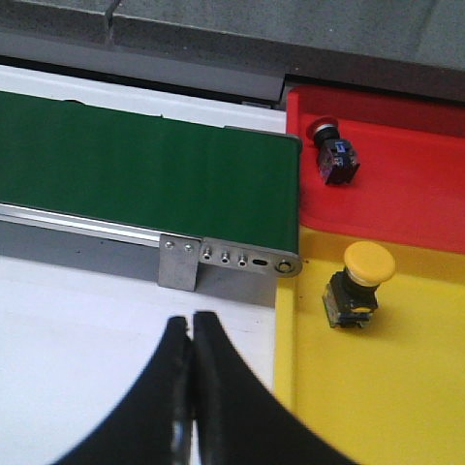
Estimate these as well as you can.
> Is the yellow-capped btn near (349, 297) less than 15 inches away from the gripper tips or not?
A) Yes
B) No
A
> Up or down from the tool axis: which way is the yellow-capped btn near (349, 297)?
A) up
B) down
B
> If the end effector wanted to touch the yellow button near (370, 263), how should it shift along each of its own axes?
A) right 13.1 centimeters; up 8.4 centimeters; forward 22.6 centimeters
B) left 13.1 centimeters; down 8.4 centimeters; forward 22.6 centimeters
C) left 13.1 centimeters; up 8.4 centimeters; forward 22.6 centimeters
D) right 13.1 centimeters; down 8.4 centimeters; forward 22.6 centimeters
D
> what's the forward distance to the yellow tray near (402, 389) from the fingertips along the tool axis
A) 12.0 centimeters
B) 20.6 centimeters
B
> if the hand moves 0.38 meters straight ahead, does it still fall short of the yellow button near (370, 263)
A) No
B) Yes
A
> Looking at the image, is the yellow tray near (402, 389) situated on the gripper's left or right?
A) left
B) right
B
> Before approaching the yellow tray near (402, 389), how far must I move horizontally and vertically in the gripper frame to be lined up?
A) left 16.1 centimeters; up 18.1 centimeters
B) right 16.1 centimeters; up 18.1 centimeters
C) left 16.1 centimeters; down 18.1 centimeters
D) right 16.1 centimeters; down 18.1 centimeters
D
